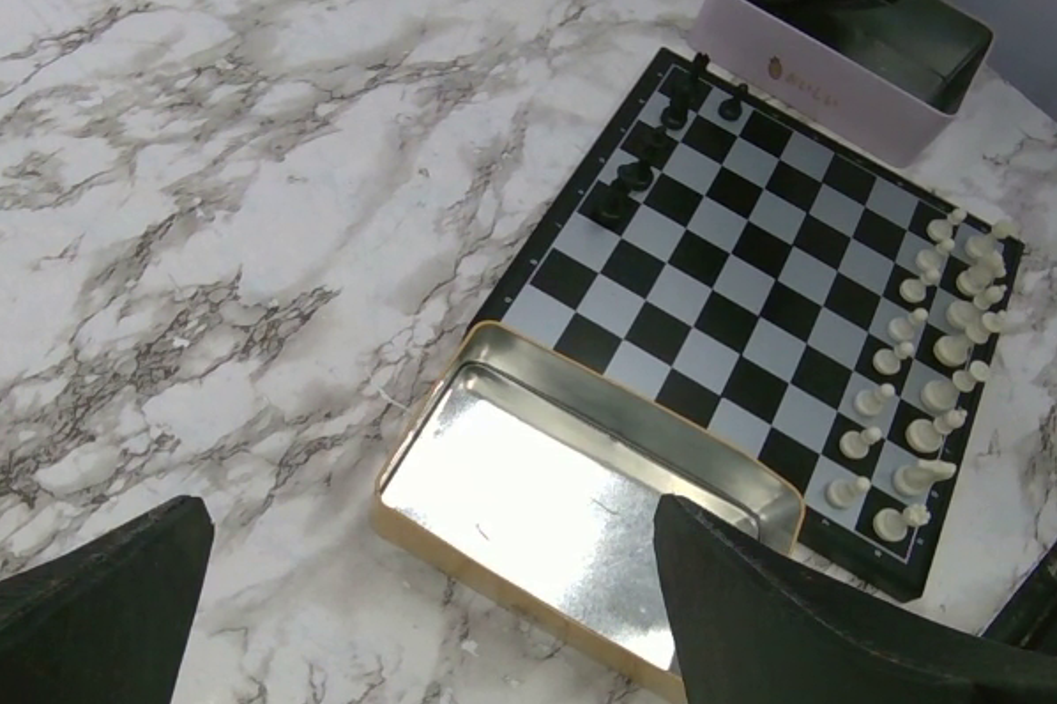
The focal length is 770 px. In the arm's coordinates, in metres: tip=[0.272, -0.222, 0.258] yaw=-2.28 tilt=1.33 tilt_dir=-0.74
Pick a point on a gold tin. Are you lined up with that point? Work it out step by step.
Gold tin: at (541, 496)
Where the gripper would land if lowered vertically: (381, 676)
Gap right in the picture ≈ 0.082 m
Gap up in the picture ≈ 0.092 m
Picture right, in the arm's axes = (cos(yaw), sin(yaw)) = (cos(-2.28), sin(-2.28)) = (-0.651, -0.759)
Picture up, in the arm's axes = (-sin(yaw), cos(yaw)) = (0.759, -0.651)
Move = gap right × picture right + gap up × picture up = 0.082 × (-0.651, -0.759) + 0.092 × (0.759, -0.651) = (0.016, -0.122) m
Goal = tip + move = (0.272, -0.222) + (0.016, -0.122) = (0.288, -0.344) m
Length of the move = √(0.016² + (-0.122)²) = 0.123 m
Lined up (within 0.02 m)? 0.123 ≥ 0.02, so no
